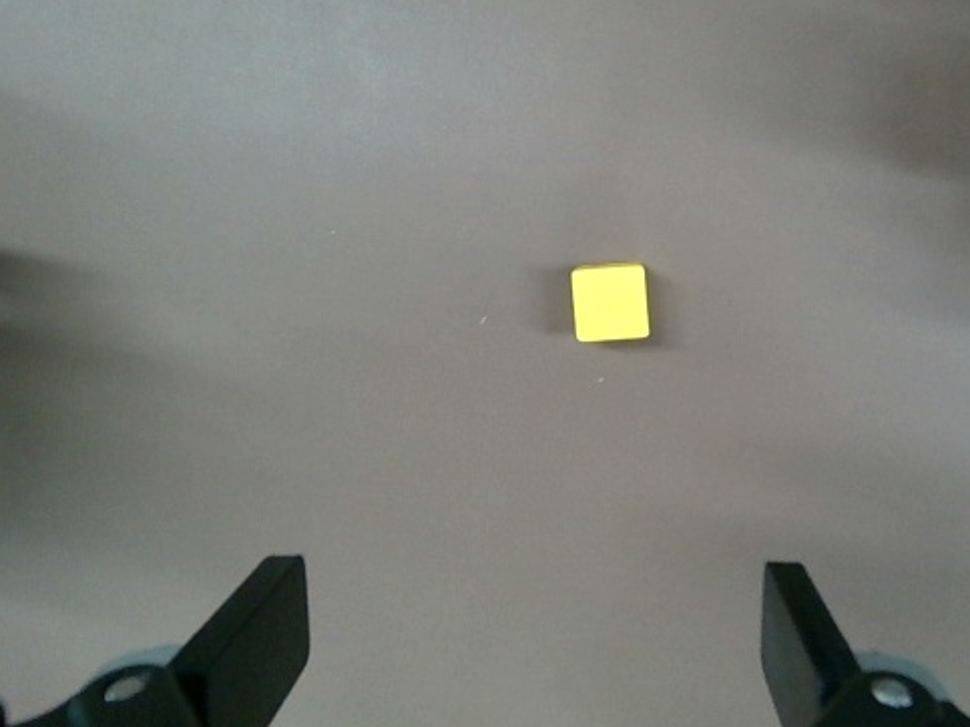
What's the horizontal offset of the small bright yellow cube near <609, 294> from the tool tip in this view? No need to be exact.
1 inch to the right
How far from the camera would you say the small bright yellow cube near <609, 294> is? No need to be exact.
21 inches
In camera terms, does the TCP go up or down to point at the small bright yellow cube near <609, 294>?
Up
